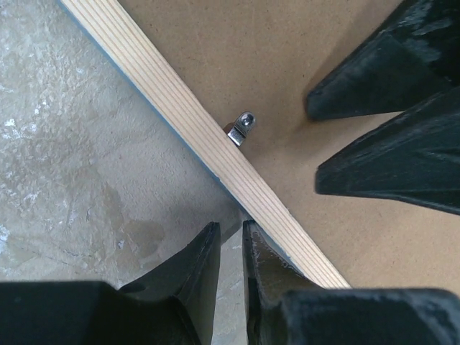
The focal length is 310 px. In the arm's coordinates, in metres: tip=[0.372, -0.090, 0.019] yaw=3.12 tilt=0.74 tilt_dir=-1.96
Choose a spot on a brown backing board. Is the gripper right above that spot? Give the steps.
Brown backing board: pixel (251, 50)
Where the gripper would land: (229, 224)
Gap right in the image ≈ 0.008 m
Gap up in the image ≈ 0.081 m
Image right, in the arm's axes = (cos(yaw), sin(yaw)) = (cos(3.12), sin(3.12)) = (-1.000, 0.022)
Image up, in the arm's axes = (-sin(yaw), cos(yaw)) = (-0.022, -1.000)
Move = gap right · image right + gap up · image up = 0.008 · (-1.000, 0.022) + 0.081 · (-0.022, -1.000) = (-0.010, -0.081) m
New position = tip + move = (0.372, -0.090) + (-0.010, -0.081) = (0.362, -0.171) m
Distance to move = √((-0.010)² + (-0.081)²) = 0.082 m
Lined up (within 0.02 m)? 0.082 ≥ 0.02, so no
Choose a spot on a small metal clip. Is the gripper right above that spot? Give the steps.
Small metal clip: pixel (238, 129)
Where the gripper would land: (229, 224)
Gap right in the image ≈ 0.001 m
Gap up in the image ≈ 0.047 m
Image right, in the arm's axes = (cos(yaw), sin(yaw)) = (cos(3.12), sin(3.12)) = (-1.000, 0.022)
Image up, in the arm's axes = (-sin(yaw), cos(yaw)) = (-0.022, -1.000)
Move = gap right · image right + gap up · image up = 0.001 · (-1.000, 0.022) + 0.047 · (-0.022, -1.000) = (-0.002, -0.047) m
New position = tip + move = (0.372, -0.090) + (-0.002, -0.047) = (0.370, -0.137) m
Distance to move = √((-0.002)² + (-0.047)²) = 0.047 m
Lined up (within 0.02 m)? 0.047 ≥ 0.02, so no
